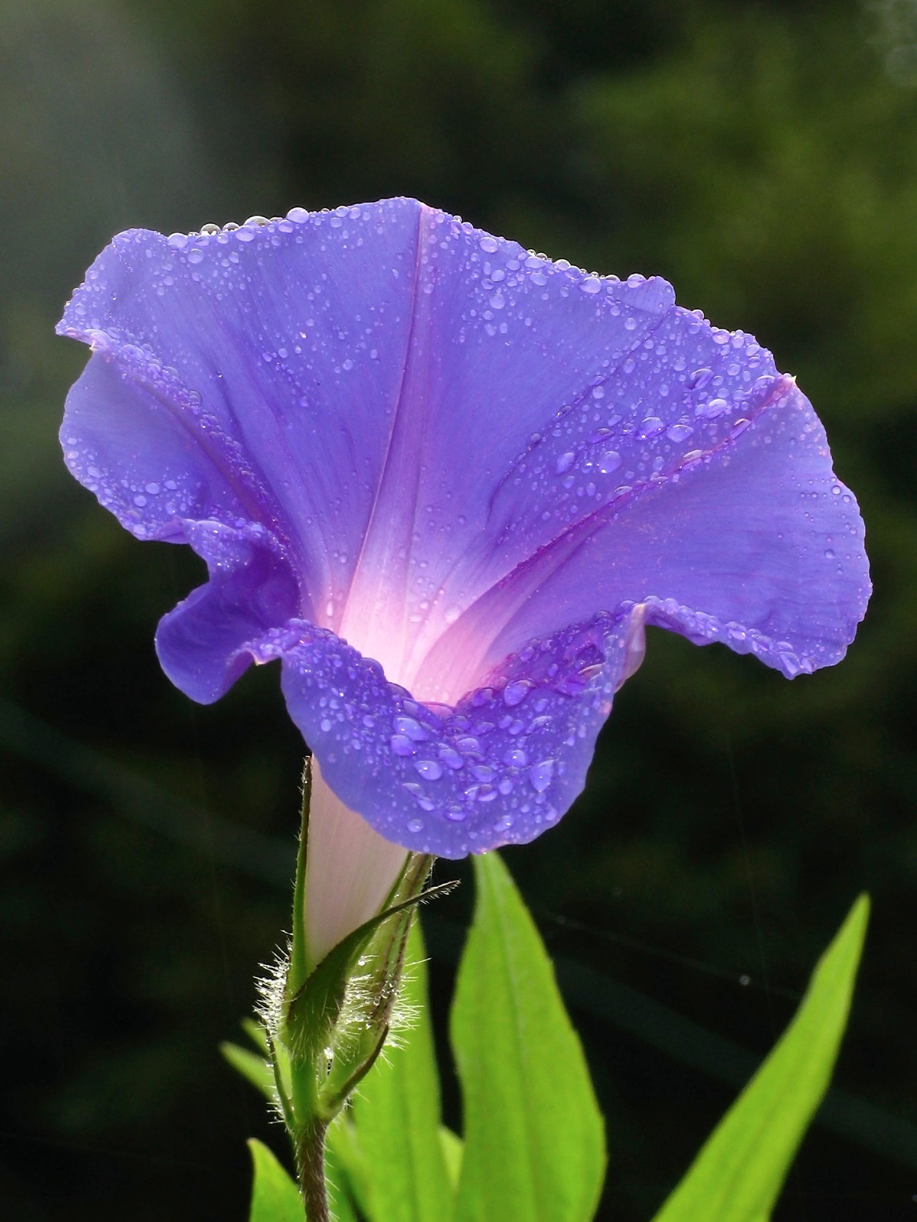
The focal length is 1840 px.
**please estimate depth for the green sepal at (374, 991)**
The camera is 13.6 cm from the green sepal at (374, 991).

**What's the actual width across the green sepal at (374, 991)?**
roughly 0.3 cm

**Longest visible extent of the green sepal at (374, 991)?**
About 2.0 cm.

